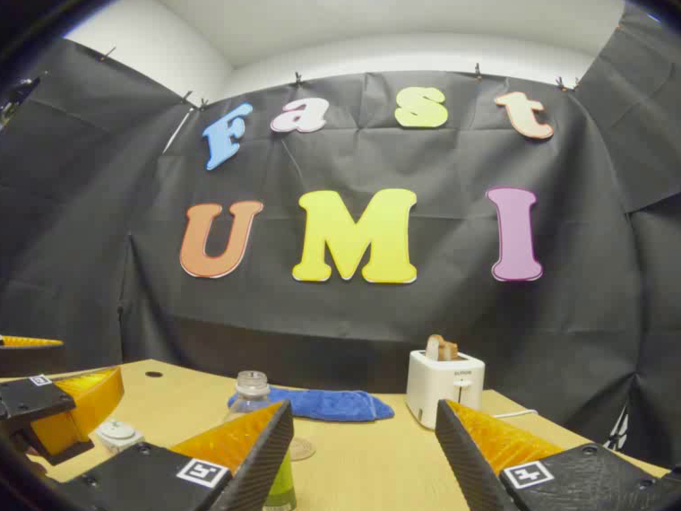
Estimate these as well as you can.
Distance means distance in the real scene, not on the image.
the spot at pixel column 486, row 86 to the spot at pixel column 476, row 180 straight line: 26 inches
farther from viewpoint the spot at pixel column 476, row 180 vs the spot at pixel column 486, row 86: the spot at pixel column 486, row 86
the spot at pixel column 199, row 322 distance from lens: 34 inches
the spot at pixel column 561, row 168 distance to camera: 27 inches
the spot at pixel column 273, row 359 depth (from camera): 31 inches
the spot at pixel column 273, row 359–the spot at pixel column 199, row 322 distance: 12 inches
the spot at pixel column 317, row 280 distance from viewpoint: 32 inches
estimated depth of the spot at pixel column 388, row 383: 28 inches
